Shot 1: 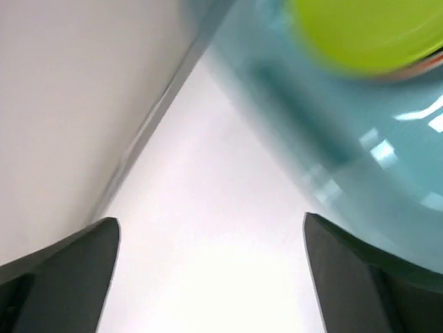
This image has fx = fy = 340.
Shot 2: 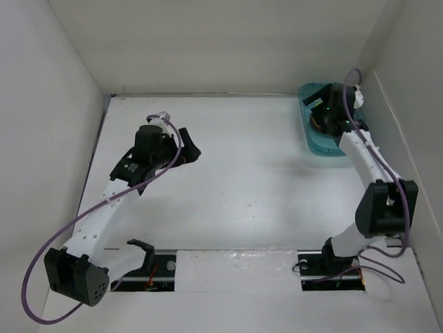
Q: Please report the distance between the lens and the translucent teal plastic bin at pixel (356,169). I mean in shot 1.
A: ~30.2 centimeters.
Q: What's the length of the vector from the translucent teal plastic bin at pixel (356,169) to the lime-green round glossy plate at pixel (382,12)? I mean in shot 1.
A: ~13.1 centimeters.
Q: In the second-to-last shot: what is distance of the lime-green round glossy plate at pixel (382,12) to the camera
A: ~27.4 centimeters.
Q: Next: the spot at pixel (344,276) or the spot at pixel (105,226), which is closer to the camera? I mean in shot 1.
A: The spot at pixel (344,276).
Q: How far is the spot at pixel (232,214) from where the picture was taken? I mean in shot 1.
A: ~40.6 centimeters.
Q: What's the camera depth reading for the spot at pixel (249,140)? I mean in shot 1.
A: ~38.6 centimeters.
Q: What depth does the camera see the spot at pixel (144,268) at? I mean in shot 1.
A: ~54.0 centimeters.
